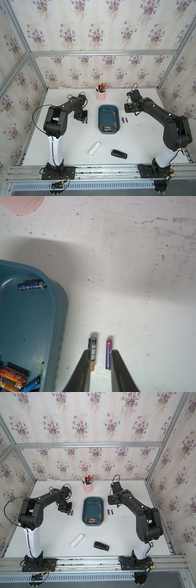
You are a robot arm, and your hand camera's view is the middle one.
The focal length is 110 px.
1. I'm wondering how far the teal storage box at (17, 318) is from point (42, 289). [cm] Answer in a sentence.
The vector from point (42, 289) to the teal storage box at (17, 318) has a length of 7.2 centimeters.
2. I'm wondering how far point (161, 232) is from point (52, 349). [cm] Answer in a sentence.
The vector from point (52, 349) to point (161, 232) has a length of 23.3 centimeters.
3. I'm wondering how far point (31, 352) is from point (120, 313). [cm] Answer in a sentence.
The vector from point (120, 313) to point (31, 352) has a length of 17.5 centimeters.
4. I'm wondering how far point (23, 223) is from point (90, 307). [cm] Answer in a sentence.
The vector from point (90, 307) to point (23, 223) has a length of 19.8 centimeters.
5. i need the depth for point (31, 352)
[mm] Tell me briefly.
The camera sees point (31, 352) at a depth of 202 millimeters.
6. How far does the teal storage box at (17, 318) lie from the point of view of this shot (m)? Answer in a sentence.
From where the picture was taken, the teal storage box at (17, 318) is about 0.207 meters away.
